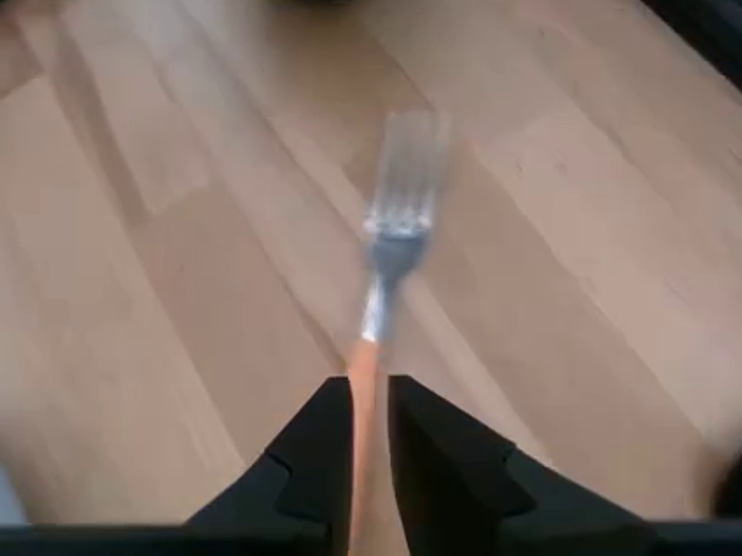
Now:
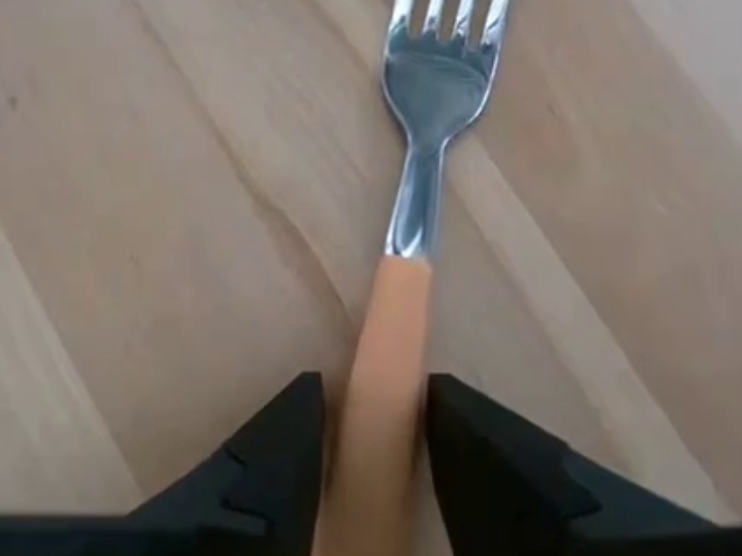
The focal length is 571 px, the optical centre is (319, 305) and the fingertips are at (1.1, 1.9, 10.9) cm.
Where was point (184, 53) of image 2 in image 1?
[267, 239]
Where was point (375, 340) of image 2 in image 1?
[353, 383]
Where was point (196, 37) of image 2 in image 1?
[273, 231]
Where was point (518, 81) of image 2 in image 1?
[445, 244]
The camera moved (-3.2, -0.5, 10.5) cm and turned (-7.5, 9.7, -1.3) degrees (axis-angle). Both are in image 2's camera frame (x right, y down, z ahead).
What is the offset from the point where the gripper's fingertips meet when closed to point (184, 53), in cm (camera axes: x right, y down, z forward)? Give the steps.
Match in image 1: (267, 239)
Lens distortion: small
Without the rotation = (267, 239) rotated by (7.5, -9.7, 1.3) degrees = (167, 156)
Parallax in y = 156 - 53 = 103 px
Pixels from centre = 156 - 305 = -149 px
Depth = (focal length * move down - pixels from centre * move ahead) / parallax = (571 * (-0.5) - (-149) * 10.5) / 103 = (-285.5 - (-1564.5)) / 103 = 1279 / 103 = 12.4 cm
Right of the camera = (x - centre x) * depth / focal length = (184 - 319) * 12.4 / 571 = -2.9 cm
Down from the camera = (y - centre y) * depth / focal length = (53 - 305) * 12.4 / 571 = -5.5 cm
From the fingertips = (right, down, depth) - fingertips = (-2.9, -5.5, 12.4) - (1.1, 1.9, 10.9) = (-4.0, -7.4, 1.5) cm
Between the fingers? no
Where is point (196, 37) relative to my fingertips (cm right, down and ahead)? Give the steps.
Match in image 1: (273, 231)
Lens distortion: small
Without the rotation = (273, 231) rotated by (7.5, -9.7, 1.3) degrees = (173, 148)
Parallax in y = 148 - 37 = 111 px
Pixels from centre = 148 - 305 = -157 px
Depth = (focal length * move down - pixels from centre * move ahead) / parallax = (571 * (-0.5) - (-157) * 10.5) / 111 = (-285.5 - (-1648.5)) / 111 = 1363 / 111 = 12.3 cm
Right of the camera = (x - centre x) * depth / focal length = (196 - 319) * 12.3 / 571 = -2.6 cm
Down from the camera = (y - centre y) * depth / focal length = (37 - 305) * 12.3 / 571 = -5.8 cm
From the fingertips = (right, down, depth) - fingertips = (-2.6, -5.8, 12.3) - (1.1, 1.9, 10.9) = (-3.7, -7.7, 1.4) cm
Between the fingers? no
